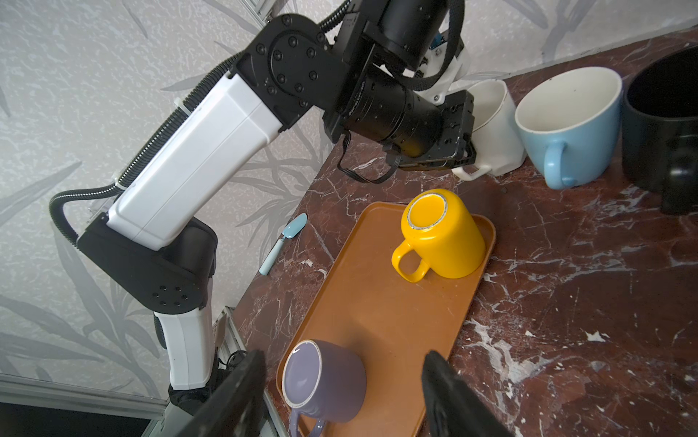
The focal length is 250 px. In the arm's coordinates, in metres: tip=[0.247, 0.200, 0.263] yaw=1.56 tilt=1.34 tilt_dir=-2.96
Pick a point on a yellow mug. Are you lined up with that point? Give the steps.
Yellow mug: at (442, 234)
Spot straight below the gripper: (510, 436)
Error right in the image ≈ 0.026 m (measured in the arm's xy plane; from this camera angle, the point appears left of the landing spot)
Error up in the image ≈ 0.157 m
Image right, in the arm's axes = (cos(yaw), sin(yaw)) = (cos(1.56), sin(1.56)) = (0.011, 1.000)
Image up, in the arm's axes = (-sin(yaw), cos(yaw)) = (-1.000, 0.011)
Move = error right * image right + error up * image up = 0.026 * (0.011, 1.000) + 0.157 * (-1.000, 0.011) = (-0.157, 0.028) m
Goal = tip + move = (0.247, 0.200) + (-0.157, 0.028) = (0.090, 0.228) m
Distance to move = sqrt((-0.157)^2 + 0.028^2) = 0.159 m
Lined up (within 0.02 m)? 0.159 >= 0.02, so no
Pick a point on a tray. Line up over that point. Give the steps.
Tray: at (393, 319)
Spot straight below the gripper: (510, 436)
Error right in the image ≈ -0.098 m
Error up in the image ≈ 0.136 m
Image right, in the arm's axes = (cos(yaw), sin(yaw)) = (cos(1.56), sin(1.56)) = (0.011, 1.000)
Image up, in the arm's axes = (-sin(yaw), cos(yaw)) = (-1.000, 0.011)
Move = error right * image right + error up * image up = -0.098 * (0.011, 1.000) + 0.136 * (-1.000, 0.011) = (-0.137, -0.097) m
Goal = tip + move = (0.247, 0.200) + (-0.137, -0.097) = (0.110, 0.103) m
Distance to move = sqrt((-0.137)^2 + (-0.097)^2) = 0.168 m
Lined up to begin with (within 0.02 m)? 0.168 >= 0.02, so no
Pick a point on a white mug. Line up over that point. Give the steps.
White mug: at (498, 143)
Spot straight below the gripper: (510, 436)
Error right in the image ≈ 0.128 m (measured in the arm's xy plane; from this camera angle, the point appears left of the landing spot)
Error up in the image ≈ 0.258 m
Image right, in the arm's axes = (cos(yaw), sin(yaw)) = (cos(1.56), sin(1.56)) = (0.011, 1.000)
Image up, in the arm's axes = (-sin(yaw), cos(yaw)) = (-1.000, 0.011)
Move = error right * image right + error up * image up = 0.128 * (0.011, 1.000) + 0.258 * (-1.000, 0.011) = (-0.257, 0.131) m
Goal = tip + move = (0.247, 0.200) + (-0.257, 0.131) = (-0.010, 0.331) m
Distance to move = sqrt((-0.257)^2 + 0.131^2) = 0.288 m
Lined up to begin with (within 0.02 m)? 0.288 >= 0.02, so no
